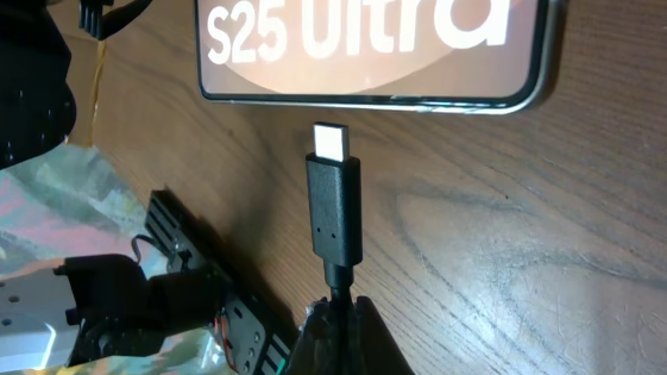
**Question:** Which lies at the greater depth: the spot at pixel (x=37, y=186) or the charger near (x=334, y=214)?
**Answer:** That's the spot at pixel (x=37, y=186).

**Question:** Is the spot at pixel (x=10, y=124) nearer the camera than the spot at pixel (x=642, y=11), or is it the reverse?
**Answer:** The nearer one is the spot at pixel (x=10, y=124).

**Question:** What distance is the spot at pixel (x=170, y=147) from the camera at?
**Answer:** The spot at pixel (x=170, y=147) sits about 21.5 in away.

**Question:** What distance is the spot at pixel (x=633, y=252) from the camera at?
**Answer:** It's 7.8 in away.

**Question:** I'd like to know the distance between the charger near (x=334, y=214) and the spot at pixel (x=170, y=147).
**Answer:** Just about 20.4 in.

**Question:** At what distance from the camera does the spot at pixel (x=480, y=298) appear?
**Answer:** The spot at pixel (x=480, y=298) sits about 9.9 in away.

